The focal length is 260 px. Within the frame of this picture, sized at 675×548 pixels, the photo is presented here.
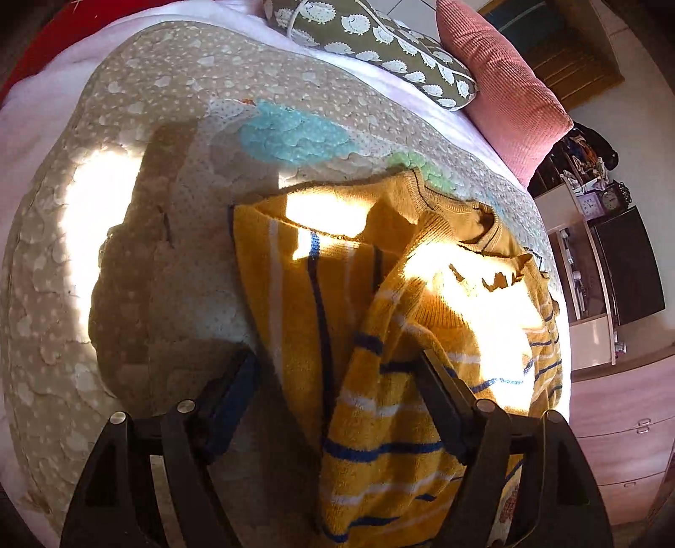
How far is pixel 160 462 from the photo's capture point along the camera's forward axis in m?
0.077

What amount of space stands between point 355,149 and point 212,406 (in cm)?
19.8

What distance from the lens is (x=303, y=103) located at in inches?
6.73

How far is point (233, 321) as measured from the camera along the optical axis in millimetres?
114

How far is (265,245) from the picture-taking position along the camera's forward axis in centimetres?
12.0

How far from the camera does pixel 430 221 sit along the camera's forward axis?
0.131 metres

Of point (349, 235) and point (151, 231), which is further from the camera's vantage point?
point (349, 235)

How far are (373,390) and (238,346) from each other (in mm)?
64

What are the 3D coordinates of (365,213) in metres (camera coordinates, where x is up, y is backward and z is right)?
(0.048, -0.172, 0.020)

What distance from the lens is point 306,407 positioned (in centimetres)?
10.8

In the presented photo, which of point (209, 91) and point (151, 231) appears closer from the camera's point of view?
point (151, 231)

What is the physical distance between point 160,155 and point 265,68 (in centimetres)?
12.7

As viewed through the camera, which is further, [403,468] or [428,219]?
[428,219]

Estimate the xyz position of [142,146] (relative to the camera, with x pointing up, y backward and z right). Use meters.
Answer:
(0.079, -0.102, -0.112)

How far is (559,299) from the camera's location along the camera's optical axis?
1.451 ft

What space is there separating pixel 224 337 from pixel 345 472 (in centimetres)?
8.1

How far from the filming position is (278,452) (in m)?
0.105
